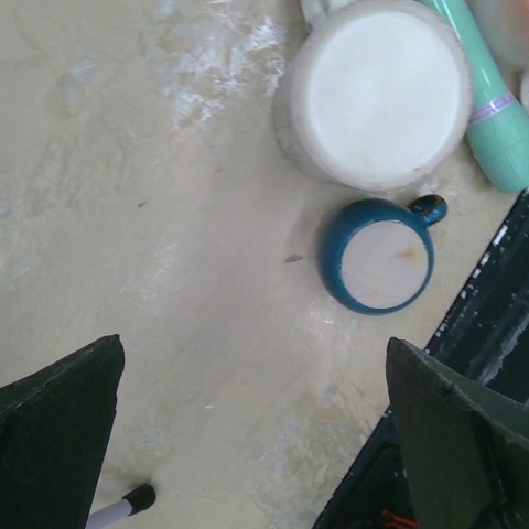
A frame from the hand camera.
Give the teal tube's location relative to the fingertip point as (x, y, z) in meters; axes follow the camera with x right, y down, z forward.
0.165, -0.121, 0.186

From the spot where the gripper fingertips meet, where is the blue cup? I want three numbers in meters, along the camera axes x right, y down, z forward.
0.072, -0.041, 0.172

